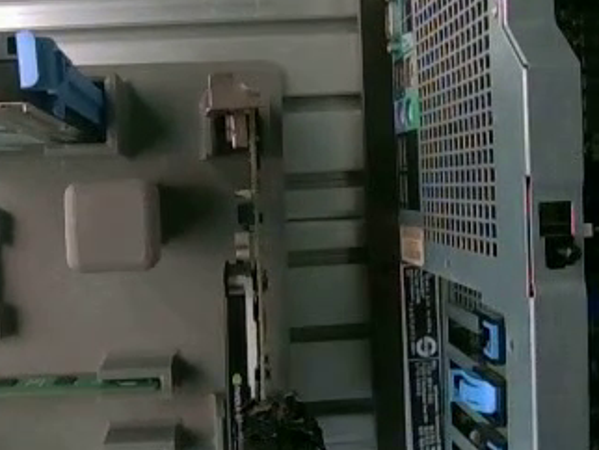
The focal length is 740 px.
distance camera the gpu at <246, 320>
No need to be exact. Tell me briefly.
Around 299 millimeters.

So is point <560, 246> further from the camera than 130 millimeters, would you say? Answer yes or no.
yes

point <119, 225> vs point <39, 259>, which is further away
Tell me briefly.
I think point <39, 259>.

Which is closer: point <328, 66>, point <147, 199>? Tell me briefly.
Should be point <147, 199>.

